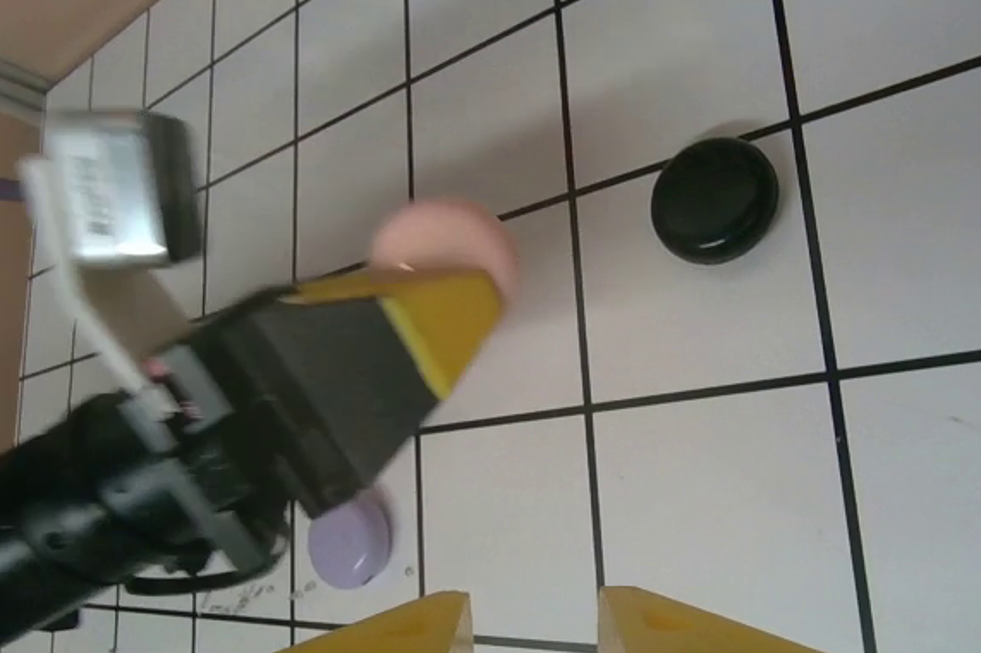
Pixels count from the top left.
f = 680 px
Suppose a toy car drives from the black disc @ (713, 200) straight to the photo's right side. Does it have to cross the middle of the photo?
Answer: no
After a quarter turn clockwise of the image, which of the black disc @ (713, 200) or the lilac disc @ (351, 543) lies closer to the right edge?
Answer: the black disc
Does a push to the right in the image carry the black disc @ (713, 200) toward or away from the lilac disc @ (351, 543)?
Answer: away from
